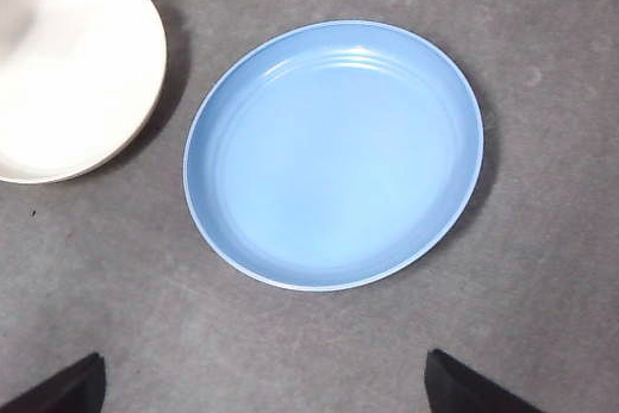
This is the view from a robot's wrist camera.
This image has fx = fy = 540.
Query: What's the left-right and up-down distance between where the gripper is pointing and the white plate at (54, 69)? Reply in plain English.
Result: To point right at the white plate at (54, 69), I need to shift 0.188 m to the left and 0.040 m up.
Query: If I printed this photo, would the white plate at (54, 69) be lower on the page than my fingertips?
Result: No.
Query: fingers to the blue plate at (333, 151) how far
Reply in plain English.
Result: Distance from the claw tips to the blue plate at (333, 151) is estimated at 0.275 m.
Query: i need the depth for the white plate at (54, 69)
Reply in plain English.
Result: In this image, the depth of the white plate at (54, 69) is roughly 0.480 m.
